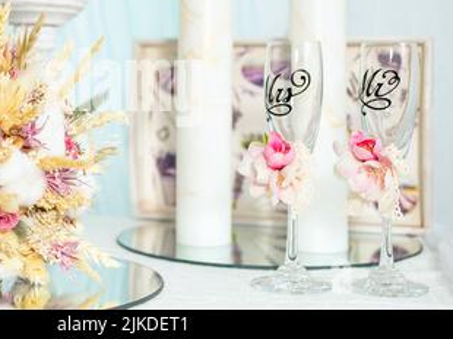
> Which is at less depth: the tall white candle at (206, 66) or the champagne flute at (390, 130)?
The champagne flute
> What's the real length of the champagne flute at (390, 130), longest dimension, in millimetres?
Approx. 227 millimetres
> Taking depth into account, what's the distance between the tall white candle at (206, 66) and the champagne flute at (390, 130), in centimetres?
Approx. 25.3 centimetres
